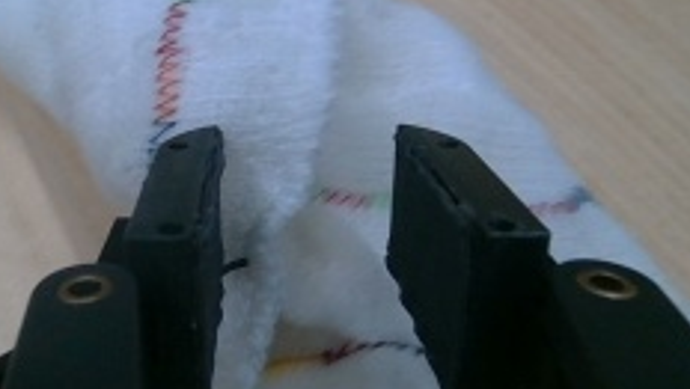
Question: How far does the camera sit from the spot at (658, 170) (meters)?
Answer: I'd estimate 0.155 m.

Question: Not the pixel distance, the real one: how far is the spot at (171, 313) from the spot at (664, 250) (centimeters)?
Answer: About 11.6 cm.

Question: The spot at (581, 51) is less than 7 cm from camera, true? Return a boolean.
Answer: false

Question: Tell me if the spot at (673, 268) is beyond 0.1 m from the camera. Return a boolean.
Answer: true

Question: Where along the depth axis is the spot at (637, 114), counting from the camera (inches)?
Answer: Close to 6.3 in.

